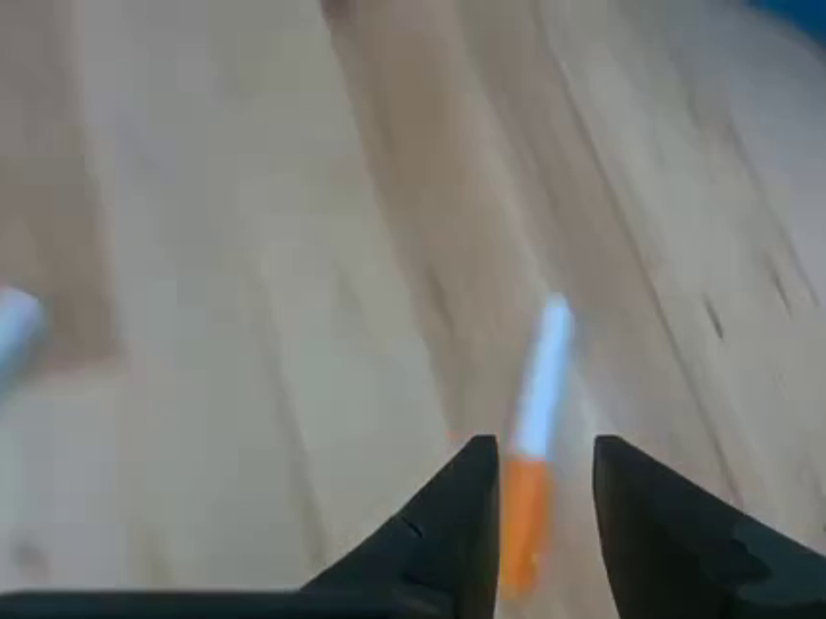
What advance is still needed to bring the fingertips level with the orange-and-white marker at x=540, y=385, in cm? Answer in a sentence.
Projected onto the approach axis, the distance from the fingertips to the orange-and-white marker at x=540, y=385 comes to 7.3 centimeters.

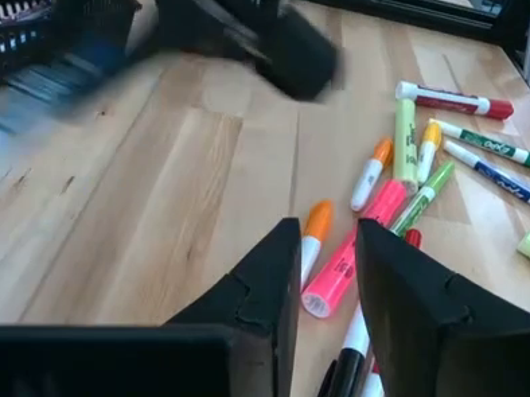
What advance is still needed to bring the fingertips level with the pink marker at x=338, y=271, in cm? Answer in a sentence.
Projected onto the approach axis, the distance from the fingertips to the pink marker at x=338, y=271 comes to 10.6 centimeters.

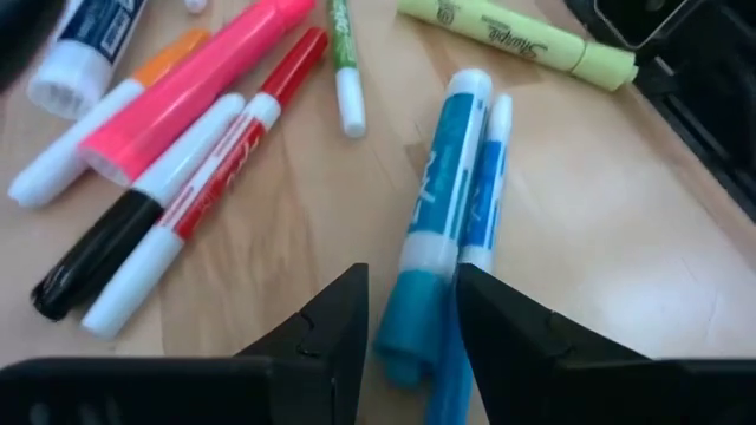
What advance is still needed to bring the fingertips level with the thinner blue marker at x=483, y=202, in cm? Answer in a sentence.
Projected onto the approach axis, the distance from the fingertips to the thinner blue marker at x=483, y=202 comes to 2.5 centimeters.

